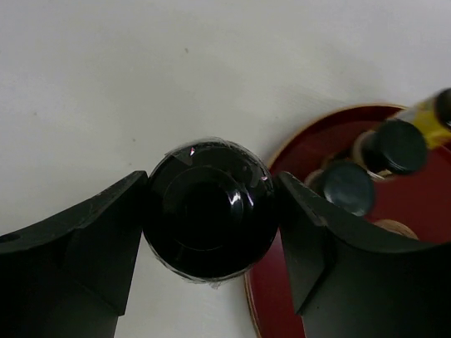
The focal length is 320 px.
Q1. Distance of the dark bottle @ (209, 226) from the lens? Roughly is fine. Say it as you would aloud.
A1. Twelve centimetres

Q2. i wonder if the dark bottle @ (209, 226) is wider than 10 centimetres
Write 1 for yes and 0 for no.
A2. 0

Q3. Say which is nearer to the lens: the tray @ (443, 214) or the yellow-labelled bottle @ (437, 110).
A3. The yellow-labelled bottle

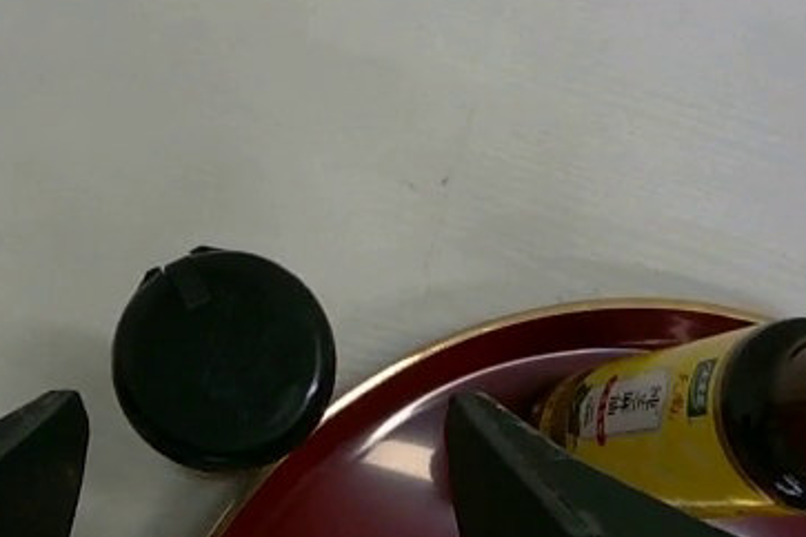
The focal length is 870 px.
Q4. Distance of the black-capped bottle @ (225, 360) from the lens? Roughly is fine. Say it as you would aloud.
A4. Sixteen centimetres

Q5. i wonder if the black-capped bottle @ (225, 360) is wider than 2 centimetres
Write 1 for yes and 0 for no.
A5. 1

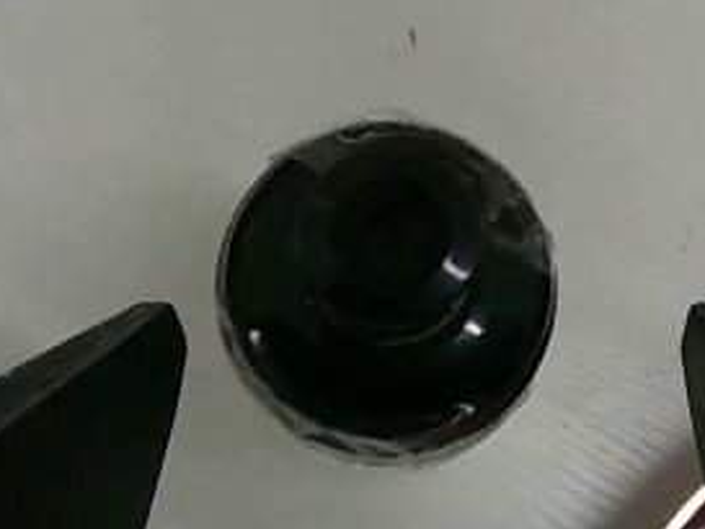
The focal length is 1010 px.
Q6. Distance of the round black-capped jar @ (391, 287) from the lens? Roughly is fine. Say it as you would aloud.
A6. Thirteen centimetres

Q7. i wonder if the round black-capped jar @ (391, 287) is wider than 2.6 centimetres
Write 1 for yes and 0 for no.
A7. 1

